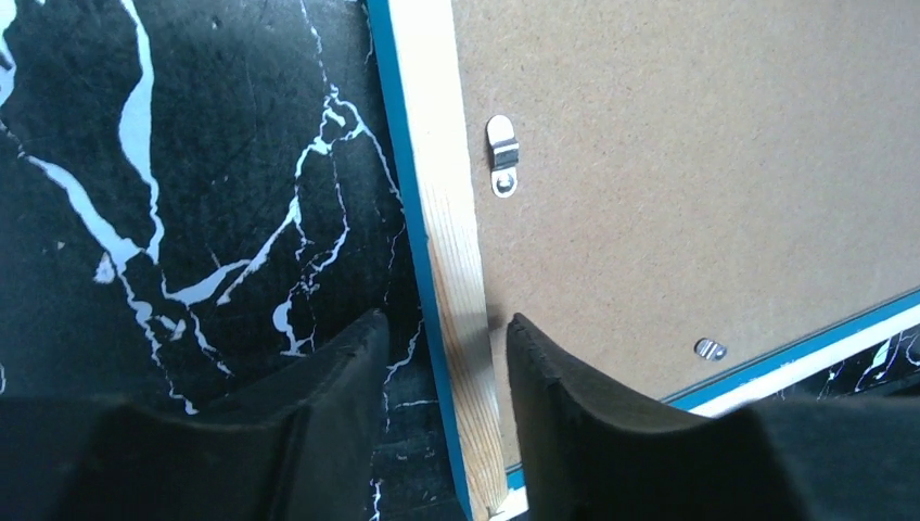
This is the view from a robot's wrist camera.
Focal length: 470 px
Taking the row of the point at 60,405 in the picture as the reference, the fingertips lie above it.
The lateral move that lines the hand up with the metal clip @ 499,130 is 0.016 m to the right.
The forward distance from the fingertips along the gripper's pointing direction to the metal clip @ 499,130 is 0.032 m.
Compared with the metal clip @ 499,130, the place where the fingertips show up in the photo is lower.
